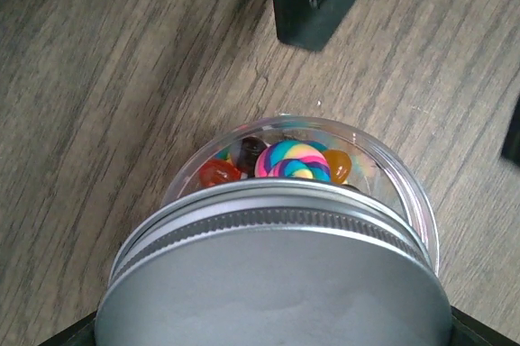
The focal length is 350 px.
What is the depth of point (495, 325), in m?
0.182
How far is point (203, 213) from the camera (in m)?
0.068
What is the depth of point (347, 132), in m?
0.154
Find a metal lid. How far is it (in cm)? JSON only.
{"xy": [268, 295], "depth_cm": 6.7}
